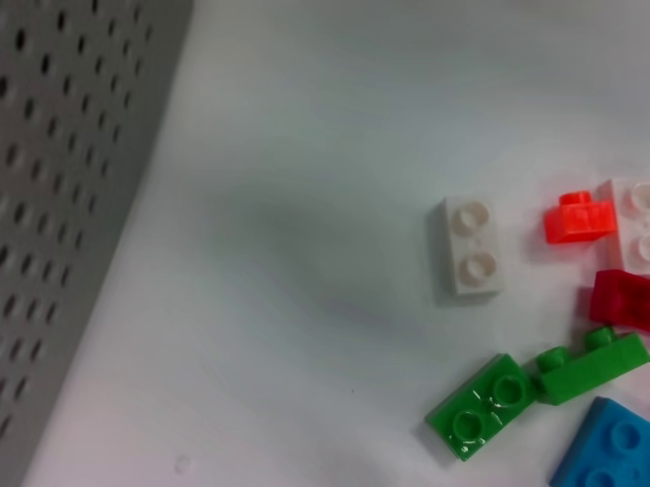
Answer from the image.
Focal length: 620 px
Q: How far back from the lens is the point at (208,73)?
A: It's about 21.1 cm away.
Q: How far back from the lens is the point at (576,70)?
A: It's about 20.7 cm away.
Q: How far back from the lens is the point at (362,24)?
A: It's about 21.2 cm away.
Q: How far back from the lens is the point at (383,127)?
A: It's about 20.6 cm away.
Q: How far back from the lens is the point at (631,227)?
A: It's about 18.8 cm away.
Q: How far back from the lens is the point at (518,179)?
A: It's about 20.1 cm away.
